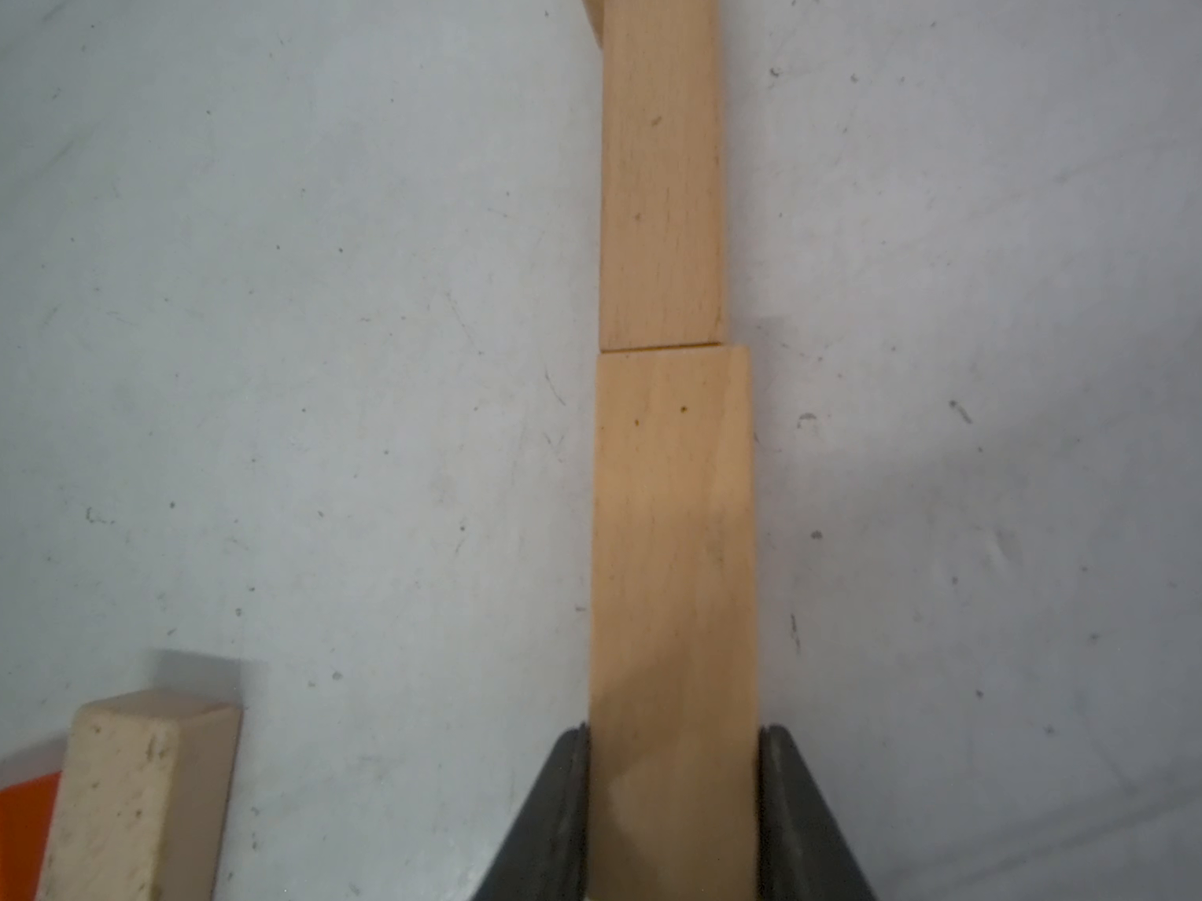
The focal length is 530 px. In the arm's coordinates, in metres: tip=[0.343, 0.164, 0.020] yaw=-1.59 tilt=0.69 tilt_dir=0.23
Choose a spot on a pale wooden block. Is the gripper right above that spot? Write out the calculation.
Pale wooden block: pixel (661, 33)
Where the gripper would land: (678, 759)
Gap right in the image ≈ 0.000 m
Gap up in the image ≈ 0.129 m
Image right, in the arm's axes = (cos(yaw), sin(yaw)) = (cos(-1.59), sin(-1.59)) = (-0.019, -1.000)
Image up, in the arm's axes = (-sin(yaw), cos(yaw)) = (1.000, -0.019)
Move = gap right * image right + gap up * image up = 0.000 * (-0.019, -1.000) + 0.129 * (1.000, -0.019) = (0.129, -0.002) m
New position = tip + move = (0.343, 0.164) + (0.129, -0.002) = (0.472, 0.162) m
Length of the move = sqrt(0.129^2 + (-0.002)^2) = 0.129 m
Lined up (within 0.02 m)? 0.129 >= 0.02, so no
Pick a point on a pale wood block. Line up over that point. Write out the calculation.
Pale wood block: pixel (672, 836)
Where the gripper would land: (678, 759)
Gap right in the image ≈ 0.001 m
Gap up in the image ≈ -0.008 m
Image right, in the arm's axes = (cos(yaw), sin(yaw)) = (cos(-1.59), sin(-1.59)) = (-0.019, -1.000)
Image up, in the arm's axes = (-sin(yaw), cos(yaw)) = (1.000, -0.019)
Move = gap right * image right + gap up * image up = 0.001 * (-0.019, -1.000) + (-0.008) * (1.000, -0.019) = (-0.008, -0.001) m
New position = tip + move = (0.343, 0.164) + (-0.008, -0.001) = (0.335, 0.163) m
Length of the move = sqrt((-0.008)^2 + (-0.001)^2) = 0.008 m
Lined up already (within 0.02 m)? 0.008 < 0.02, so yes
